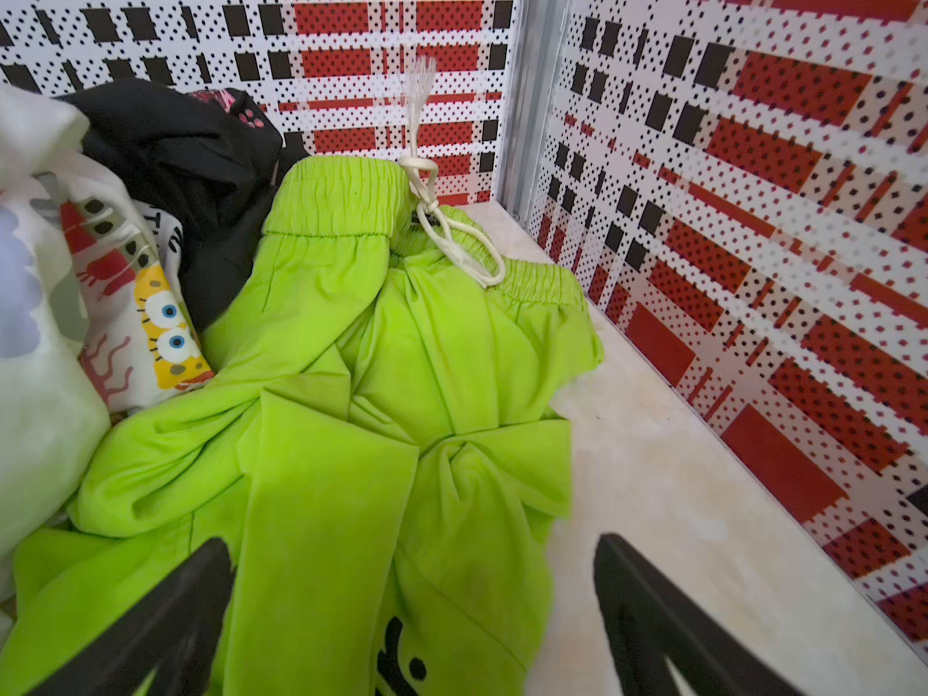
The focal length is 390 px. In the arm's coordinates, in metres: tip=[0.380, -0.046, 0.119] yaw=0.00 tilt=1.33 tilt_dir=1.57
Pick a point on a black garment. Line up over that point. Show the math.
Black garment: at (190, 157)
Going straight down, the gripper lands at: (412, 665)
Offset right in the picture ≈ -0.127 m
Offset up in the picture ≈ 0.197 m
Picture right, in the arm's axes = (cos(yaw), sin(yaw)) = (cos(0.00), sin(0.00)) = (1.000, 0.000)
Picture up, in the arm's axes = (-sin(yaw), cos(yaw)) = (0.000, 1.000)
Move = offset right * picture right + offset up * picture up = -0.127 * (1.000, 0.000) + 0.197 * (0.000, 1.000) = (-0.127, 0.197) m
Target = tip + move = (0.380, -0.046) + (-0.127, 0.197) = (0.253, 0.151) m
Length of the move = sqrt((-0.127)^2 + 0.197^2) = 0.234 m
Lined up already (within 0.02 m)? 0.234 >= 0.02, so no
